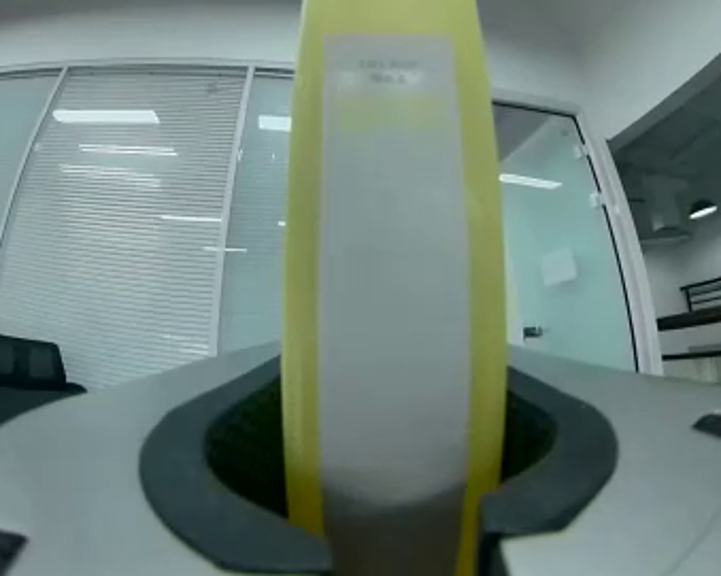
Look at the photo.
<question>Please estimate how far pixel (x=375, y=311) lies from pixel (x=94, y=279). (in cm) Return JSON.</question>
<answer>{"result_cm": 144.1}</answer>
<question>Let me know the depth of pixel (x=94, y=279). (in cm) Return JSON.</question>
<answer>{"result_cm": 108.1}</answer>
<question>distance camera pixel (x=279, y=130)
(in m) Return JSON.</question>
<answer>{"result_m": 1.260}</answer>
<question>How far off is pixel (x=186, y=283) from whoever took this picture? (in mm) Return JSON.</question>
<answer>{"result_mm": 1144}</answer>
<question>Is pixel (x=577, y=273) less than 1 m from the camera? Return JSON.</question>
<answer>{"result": false}</answer>
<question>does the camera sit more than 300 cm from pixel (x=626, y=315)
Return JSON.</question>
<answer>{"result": false}</answer>
